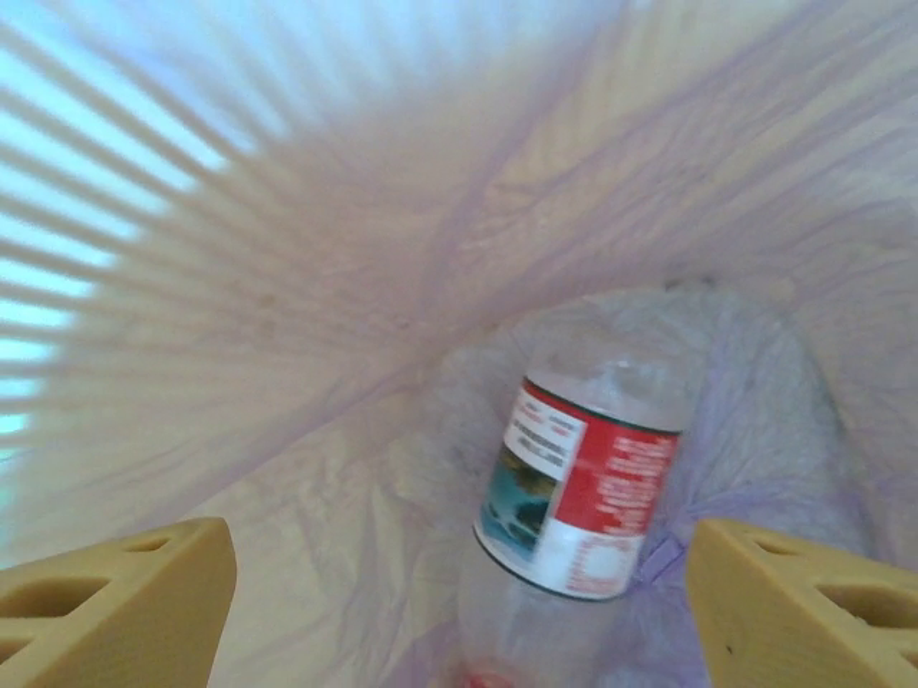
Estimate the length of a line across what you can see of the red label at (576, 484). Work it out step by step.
Physical span: about 3.9 cm
Opposite edges: (563, 522), (601, 415)
Span in pixels = sqrt((601 - 563)^2 + (522 - 415)^2) = 114 px
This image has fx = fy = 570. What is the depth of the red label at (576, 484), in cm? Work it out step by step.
Distance from the camera = focal length * physical span / span in pixels = 570 * 3.9 / 114 = 19.5 cm
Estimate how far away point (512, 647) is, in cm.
23.0
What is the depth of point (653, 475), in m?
0.199
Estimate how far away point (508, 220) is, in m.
0.140
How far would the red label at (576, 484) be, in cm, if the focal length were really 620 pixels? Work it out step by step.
Distance from the camera = focal length * physical span / span in pixels = 620 * 3.9 / 114 = 21.2 cm
